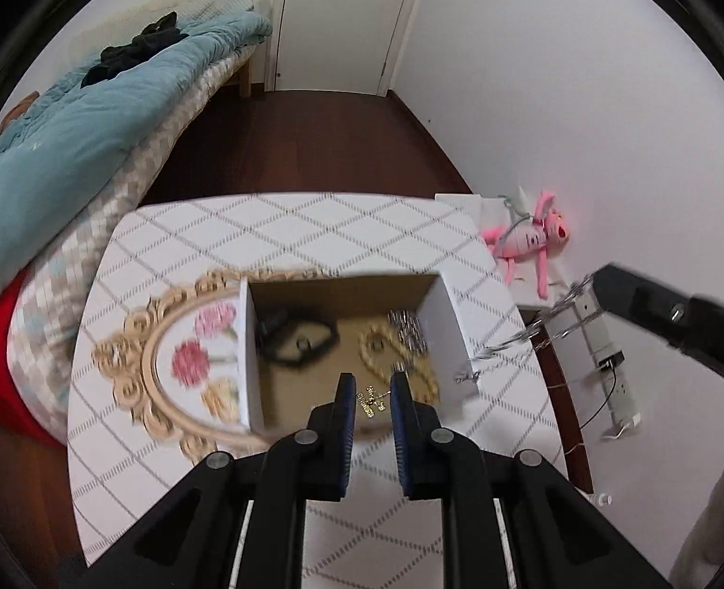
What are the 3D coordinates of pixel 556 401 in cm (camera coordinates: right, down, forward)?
(63.3, 34.4, 73.8)

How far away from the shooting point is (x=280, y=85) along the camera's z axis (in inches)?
65.47

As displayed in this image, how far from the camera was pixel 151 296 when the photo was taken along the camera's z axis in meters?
0.266

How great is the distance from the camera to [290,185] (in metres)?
1.088

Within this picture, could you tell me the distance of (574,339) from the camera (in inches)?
27.18

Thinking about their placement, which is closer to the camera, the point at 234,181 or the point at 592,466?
the point at 592,466

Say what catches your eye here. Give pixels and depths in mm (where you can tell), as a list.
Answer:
- open white cardboard box [450,324]: 248 mm
- ornate gold floral tray [147,357]: 230 mm
- silver chain [523,335]
- gold chain [391,362]
- power strip [608,370]
- black cord necklace [297,345]

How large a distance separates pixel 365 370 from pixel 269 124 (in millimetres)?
1585

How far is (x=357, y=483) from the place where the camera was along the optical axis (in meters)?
0.212

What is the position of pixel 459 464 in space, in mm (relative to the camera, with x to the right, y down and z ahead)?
(25, 44, 63)

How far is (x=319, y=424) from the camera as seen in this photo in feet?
0.280

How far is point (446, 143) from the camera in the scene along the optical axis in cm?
130.1

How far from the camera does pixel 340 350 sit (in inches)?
10.92

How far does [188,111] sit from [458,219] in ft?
2.515

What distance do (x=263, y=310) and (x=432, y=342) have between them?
0.167m

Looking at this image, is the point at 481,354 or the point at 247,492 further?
the point at 481,354

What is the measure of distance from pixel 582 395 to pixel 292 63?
2429 mm

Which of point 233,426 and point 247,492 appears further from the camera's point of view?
point 233,426
